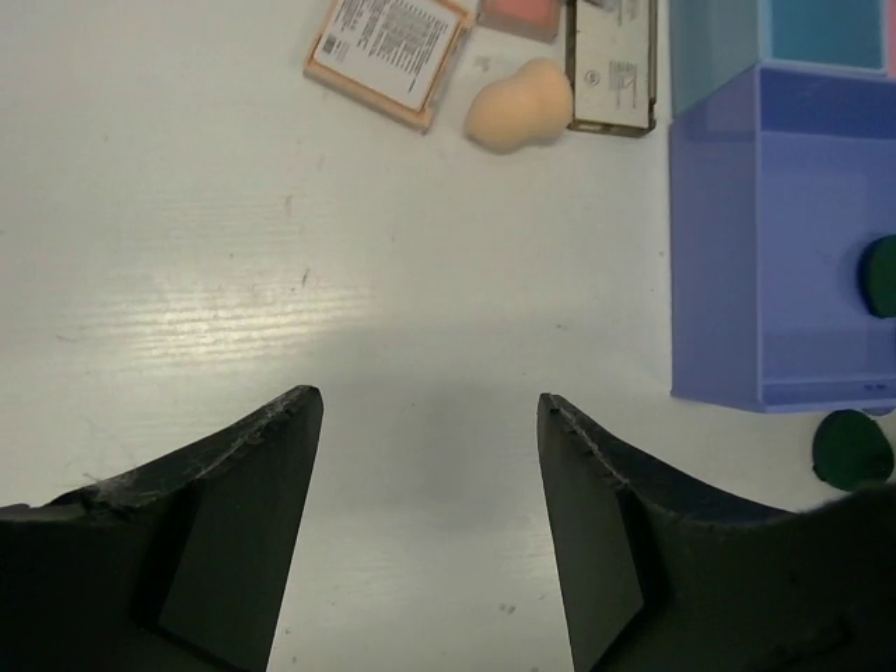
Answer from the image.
the peach egg-shaped sponge at (524, 108) fingertip range = 18.8 centimetres.
the dark green disc at (878, 259) offset from the gripper tips along pointing direction = 18.0 centimetres.
the dark green disc at (878, 259) lateral side relative to the gripper = Right.
